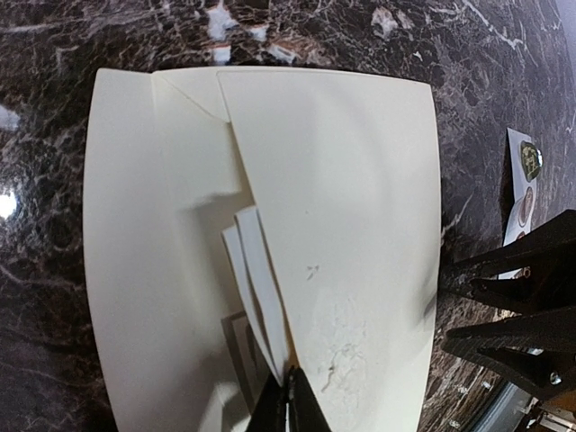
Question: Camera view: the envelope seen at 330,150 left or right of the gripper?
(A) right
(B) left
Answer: A

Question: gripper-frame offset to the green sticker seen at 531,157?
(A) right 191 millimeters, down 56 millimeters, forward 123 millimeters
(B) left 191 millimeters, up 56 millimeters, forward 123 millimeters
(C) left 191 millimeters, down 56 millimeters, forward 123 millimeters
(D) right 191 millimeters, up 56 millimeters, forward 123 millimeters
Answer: D

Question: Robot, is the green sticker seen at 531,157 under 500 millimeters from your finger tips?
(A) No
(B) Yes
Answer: B

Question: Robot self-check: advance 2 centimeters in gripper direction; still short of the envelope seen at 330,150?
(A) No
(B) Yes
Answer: B

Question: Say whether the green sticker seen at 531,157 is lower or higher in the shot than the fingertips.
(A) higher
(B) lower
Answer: A

